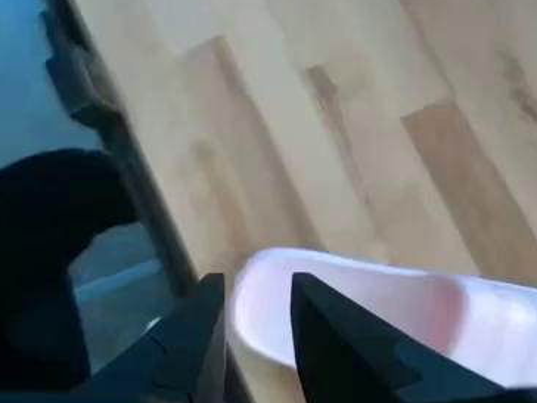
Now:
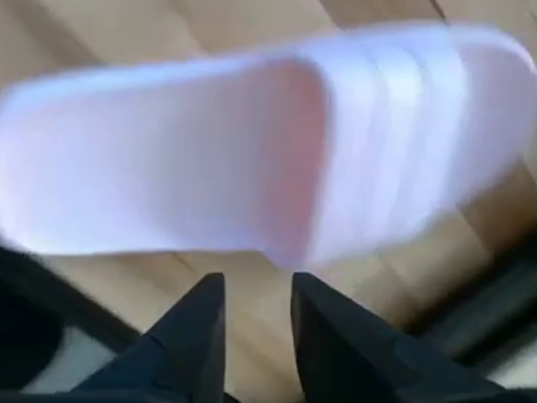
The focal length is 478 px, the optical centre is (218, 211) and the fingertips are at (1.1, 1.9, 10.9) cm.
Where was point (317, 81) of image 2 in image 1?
[458, 295]
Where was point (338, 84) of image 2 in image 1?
[472, 301]
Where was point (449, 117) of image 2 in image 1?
out of view
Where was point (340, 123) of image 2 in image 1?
[468, 323]
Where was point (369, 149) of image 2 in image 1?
[488, 347]
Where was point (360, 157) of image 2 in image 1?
[481, 350]
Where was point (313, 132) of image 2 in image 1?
[451, 325]
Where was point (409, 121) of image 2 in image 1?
[520, 336]
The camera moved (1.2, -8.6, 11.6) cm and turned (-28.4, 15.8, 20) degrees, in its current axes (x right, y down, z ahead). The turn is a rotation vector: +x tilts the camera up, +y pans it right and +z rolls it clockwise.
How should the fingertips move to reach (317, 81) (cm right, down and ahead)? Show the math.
In image 1: (458, 295)
Lens distortion: small
Corrected for the turn = (458, 295) rotated by (28.4, -15.8, -20) degrees = (293, -7)
Parallax in y = -7 - 81 = -88 px
Pixels from centre = -7 - 211 = -218 px
Depth = (focal length × move down - pixels from centre × move ahead) / parallax = (478 × (-8.6) - (-218) × 11.6) / (-88) = (-4110.8 - (-2528.8)) / (-88) = -1582 / (-88) = 18.0 cm
Right of the camera = (x - centre x) × depth / focal length = (317 - 218) × 18.0 / 478 = 3.7 cm
Down from the camera = (y - centre y) × depth / focal length = (81 - 211) × 18.0 / 478 = -4.9 cm
Offset = (right, down, depth) - fingertips = (3.7, -4.9, 18.0) - (1.1, 1.9, 10.9) = (2.6, -6.8, 7.1) cm
If I closed now, would that point be between the fingertips? no
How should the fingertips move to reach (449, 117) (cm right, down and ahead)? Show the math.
In image 1: out of view, so can't triangulate
Depth by eye ≈ 19.0 cm
Right of the camera = (x - centre x) × depth / focal length = (449 - 218) × 19.0 / 478 = 9.2 cm
Down from the camera = (y - centre y) × depth / focal length = (117 - 211) × 19.0 / 478 = -3.7 cm
Offset = (right, down, depth) - fingertips = (9.2, -3.7, 19.0) - (1.1, 1.9, 10.9) = (8.1, -5.6, 8.1) cm
If I closed now, would that point be between the fingertips? no
